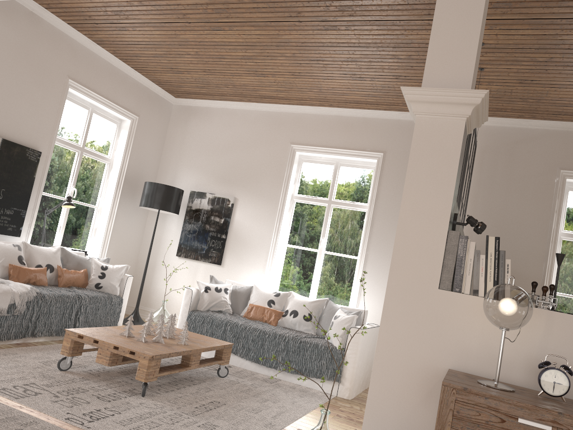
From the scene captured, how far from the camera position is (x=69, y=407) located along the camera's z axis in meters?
2.88

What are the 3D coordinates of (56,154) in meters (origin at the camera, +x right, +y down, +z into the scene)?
(-2.62, -0.69, 5.65)

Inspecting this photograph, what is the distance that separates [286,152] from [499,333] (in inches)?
178

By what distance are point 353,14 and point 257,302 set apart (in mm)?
3020

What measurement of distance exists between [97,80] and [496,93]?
437 centimetres

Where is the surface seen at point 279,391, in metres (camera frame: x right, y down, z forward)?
(-0.06, 1.50, 4.24)

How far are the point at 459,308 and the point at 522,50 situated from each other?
8.87 ft

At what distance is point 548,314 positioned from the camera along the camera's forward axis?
2.06 meters

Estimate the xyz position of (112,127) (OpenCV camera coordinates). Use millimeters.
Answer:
(-2241, -1123, 6402)

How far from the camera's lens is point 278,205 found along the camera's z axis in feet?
20.5

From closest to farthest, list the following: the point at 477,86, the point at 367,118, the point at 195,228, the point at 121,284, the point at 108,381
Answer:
the point at 108,381 < the point at 477,86 < the point at 121,284 < the point at 367,118 < the point at 195,228

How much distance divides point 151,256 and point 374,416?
16.8ft

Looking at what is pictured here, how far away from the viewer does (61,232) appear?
5.84 meters

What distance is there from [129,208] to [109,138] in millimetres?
934

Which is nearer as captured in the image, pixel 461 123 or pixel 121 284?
pixel 461 123

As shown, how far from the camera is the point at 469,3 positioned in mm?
2408

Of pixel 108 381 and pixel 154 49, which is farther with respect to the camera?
pixel 154 49

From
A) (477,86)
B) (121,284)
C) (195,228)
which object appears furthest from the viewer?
(195,228)

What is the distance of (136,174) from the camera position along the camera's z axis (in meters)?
6.64

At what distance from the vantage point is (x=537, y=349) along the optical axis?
2.05 meters

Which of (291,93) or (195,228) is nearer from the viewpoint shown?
(291,93)

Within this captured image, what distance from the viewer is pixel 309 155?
6.40 metres

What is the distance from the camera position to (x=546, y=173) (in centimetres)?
522
